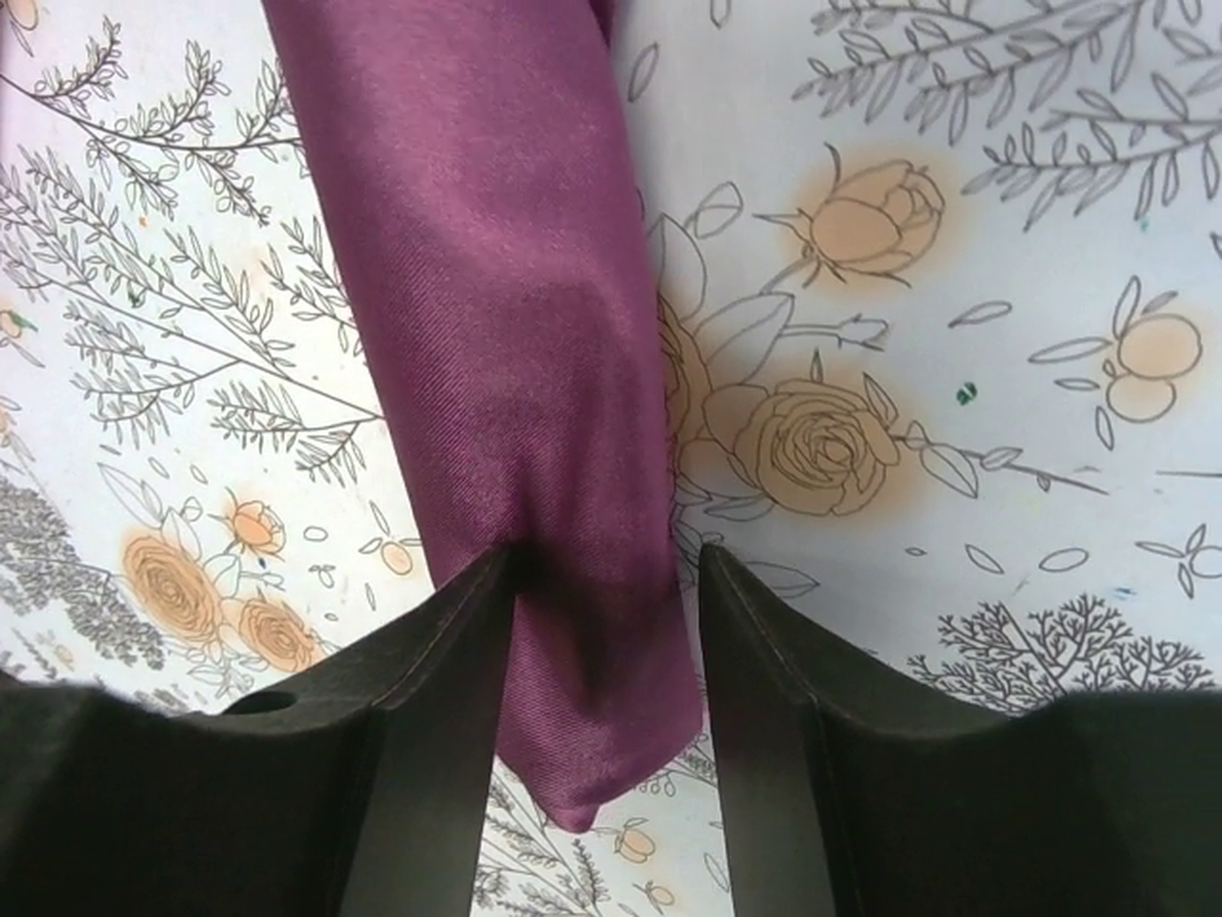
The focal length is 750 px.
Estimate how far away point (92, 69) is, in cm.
15.9
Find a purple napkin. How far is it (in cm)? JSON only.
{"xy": [461, 123], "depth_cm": 11.3}
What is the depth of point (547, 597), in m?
0.147
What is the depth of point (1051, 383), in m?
0.114
